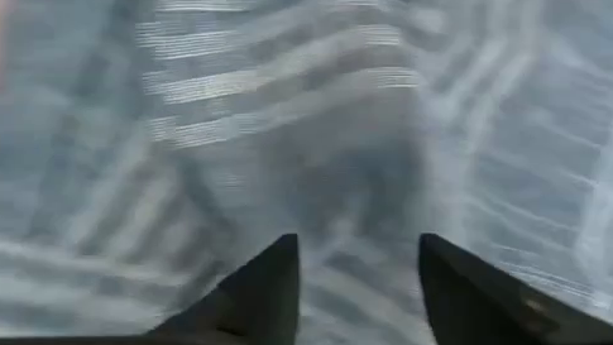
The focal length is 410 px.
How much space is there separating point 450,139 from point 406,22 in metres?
0.057

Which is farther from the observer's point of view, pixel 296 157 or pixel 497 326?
pixel 296 157

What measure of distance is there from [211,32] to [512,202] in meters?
0.150

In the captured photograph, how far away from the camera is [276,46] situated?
157 millimetres

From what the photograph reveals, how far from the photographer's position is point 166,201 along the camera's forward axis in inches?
5.97

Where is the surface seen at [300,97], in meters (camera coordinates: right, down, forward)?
(-0.002, -0.028, 0.157)

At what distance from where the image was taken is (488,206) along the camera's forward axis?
0.184m

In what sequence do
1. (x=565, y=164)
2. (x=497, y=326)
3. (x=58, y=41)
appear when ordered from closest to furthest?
(x=497, y=326) < (x=58, y=41) < (x=565, y=164)

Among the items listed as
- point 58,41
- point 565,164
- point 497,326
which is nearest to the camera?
point 497,326

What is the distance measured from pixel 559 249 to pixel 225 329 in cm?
17.5

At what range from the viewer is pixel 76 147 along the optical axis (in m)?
0.144

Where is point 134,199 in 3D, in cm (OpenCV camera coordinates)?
(-6.2, 1.0, 14.9)

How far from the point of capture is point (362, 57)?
157mm

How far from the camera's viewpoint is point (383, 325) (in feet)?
0.539

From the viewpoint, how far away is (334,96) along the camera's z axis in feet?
0.517

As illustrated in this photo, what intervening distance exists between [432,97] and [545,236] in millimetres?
82

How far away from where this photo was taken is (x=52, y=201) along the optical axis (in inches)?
5.70

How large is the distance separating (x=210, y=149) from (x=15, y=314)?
3.36 inches

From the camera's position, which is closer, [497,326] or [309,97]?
[497,326]

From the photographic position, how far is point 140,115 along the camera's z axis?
5.80 inches

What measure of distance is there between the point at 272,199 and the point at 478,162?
0.099 metres

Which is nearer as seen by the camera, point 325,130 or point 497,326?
point 497,326

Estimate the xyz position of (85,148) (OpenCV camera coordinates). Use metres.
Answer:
(-0.077, -0.008, 0.145)
